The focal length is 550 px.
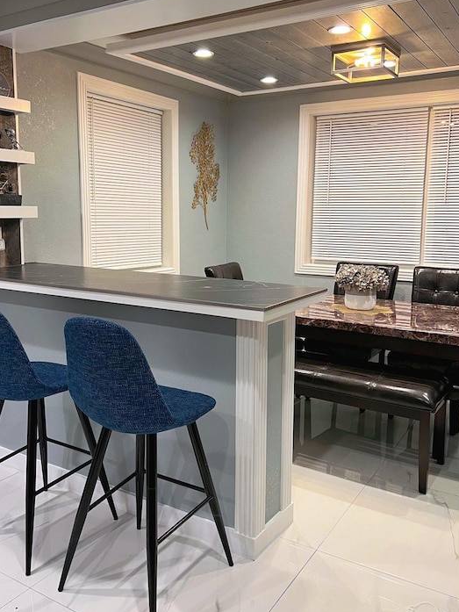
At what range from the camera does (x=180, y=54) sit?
370cm

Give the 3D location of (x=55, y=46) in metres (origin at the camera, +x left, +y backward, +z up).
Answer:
(0.96, -2.98, 1.44)

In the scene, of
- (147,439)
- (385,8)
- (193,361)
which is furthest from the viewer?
(385,8)

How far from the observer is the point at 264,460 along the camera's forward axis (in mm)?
2332

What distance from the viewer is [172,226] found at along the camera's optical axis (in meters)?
4.91

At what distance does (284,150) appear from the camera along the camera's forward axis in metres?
5.19

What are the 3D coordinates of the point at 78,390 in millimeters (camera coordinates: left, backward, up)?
(548, -2002, -305)

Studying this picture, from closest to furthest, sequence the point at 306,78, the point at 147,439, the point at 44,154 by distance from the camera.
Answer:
the point at 147,439
the point at 44,154
the point at 306,78

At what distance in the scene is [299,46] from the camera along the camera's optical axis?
11.5ft

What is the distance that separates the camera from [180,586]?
2.17m

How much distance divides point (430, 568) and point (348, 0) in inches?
102

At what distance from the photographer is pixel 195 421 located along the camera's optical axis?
2.15 metres

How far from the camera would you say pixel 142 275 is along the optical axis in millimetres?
2977

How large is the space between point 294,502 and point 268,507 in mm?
405

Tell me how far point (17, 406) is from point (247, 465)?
1.50 metres

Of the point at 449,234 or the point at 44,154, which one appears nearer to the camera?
the point at 44,154

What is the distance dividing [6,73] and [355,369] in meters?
2.65

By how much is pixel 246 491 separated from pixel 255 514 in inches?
4.1

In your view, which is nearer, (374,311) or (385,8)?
(385,8)

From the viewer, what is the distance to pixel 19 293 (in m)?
2.90

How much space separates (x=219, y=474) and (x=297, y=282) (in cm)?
313

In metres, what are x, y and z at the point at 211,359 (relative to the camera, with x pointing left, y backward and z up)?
(0.07, -2.32, -0.22)
